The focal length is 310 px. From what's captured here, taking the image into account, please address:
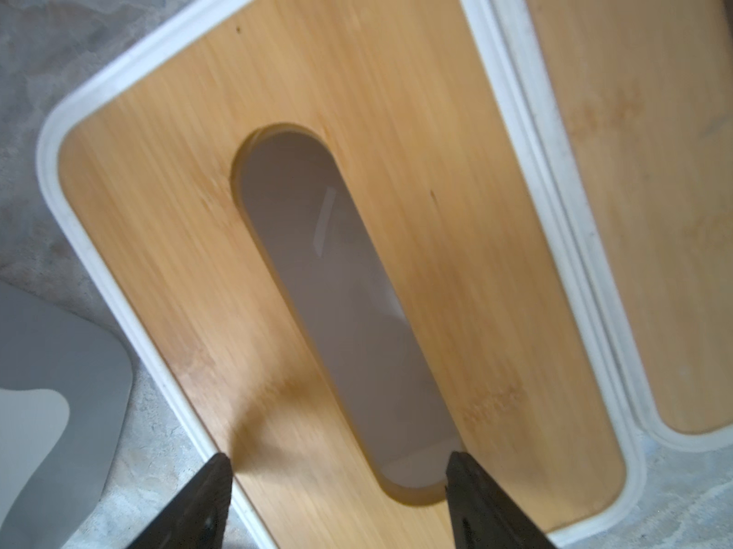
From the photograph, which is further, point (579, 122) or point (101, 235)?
point (579, 122)

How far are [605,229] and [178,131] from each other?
5.68 inches

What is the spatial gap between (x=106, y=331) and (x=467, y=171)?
17.7 centimetres

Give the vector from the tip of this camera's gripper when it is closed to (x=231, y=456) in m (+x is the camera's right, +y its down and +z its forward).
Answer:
(-0.041, 0.006, 0.012)

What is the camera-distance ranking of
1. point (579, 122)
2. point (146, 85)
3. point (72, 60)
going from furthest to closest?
point (72, 60) → point (579, 122) → point (146, 85)

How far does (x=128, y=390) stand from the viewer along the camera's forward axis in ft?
0.479

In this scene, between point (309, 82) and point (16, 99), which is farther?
point (16, 99)

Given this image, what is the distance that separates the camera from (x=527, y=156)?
0.101 meters

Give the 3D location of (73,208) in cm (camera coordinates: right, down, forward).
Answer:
(-9.0, -1.9, 8.8)

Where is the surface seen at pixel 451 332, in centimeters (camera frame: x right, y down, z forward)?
(2.9, 1.9, 10.9)

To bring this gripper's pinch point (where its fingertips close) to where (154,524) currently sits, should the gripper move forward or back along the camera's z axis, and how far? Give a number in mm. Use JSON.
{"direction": "back", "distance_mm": 33}

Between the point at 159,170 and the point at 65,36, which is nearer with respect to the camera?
the point at 159,170

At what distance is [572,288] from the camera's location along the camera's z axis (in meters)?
0.112

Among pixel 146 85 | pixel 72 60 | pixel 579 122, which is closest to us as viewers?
pixel 146 85

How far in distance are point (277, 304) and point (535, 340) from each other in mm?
91

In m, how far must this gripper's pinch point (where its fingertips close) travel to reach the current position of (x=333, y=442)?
0.016

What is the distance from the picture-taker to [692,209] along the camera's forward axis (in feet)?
0.390

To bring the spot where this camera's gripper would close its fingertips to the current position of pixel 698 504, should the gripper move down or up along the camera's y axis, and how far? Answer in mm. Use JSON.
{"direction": "down", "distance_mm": 61}

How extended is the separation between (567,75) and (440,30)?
46 mm

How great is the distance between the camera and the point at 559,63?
0.107 meters

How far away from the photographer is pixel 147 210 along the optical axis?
90 millimetres

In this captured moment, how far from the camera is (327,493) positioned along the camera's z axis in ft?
0.357

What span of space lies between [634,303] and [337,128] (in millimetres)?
124

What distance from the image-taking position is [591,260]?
11.8 cm

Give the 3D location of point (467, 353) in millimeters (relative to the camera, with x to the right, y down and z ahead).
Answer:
(35, 27, 111)

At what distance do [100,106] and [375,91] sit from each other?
8.0 cm

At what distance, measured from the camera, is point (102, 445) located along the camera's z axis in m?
0.142
